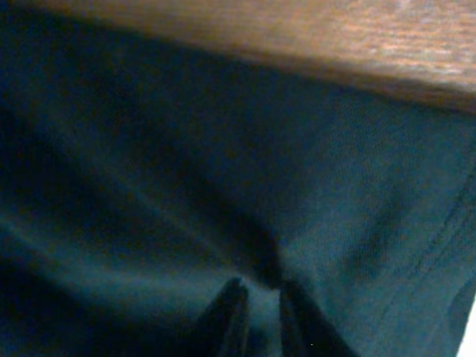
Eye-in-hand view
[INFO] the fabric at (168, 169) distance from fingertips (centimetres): 5.4
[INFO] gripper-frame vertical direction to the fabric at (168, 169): up
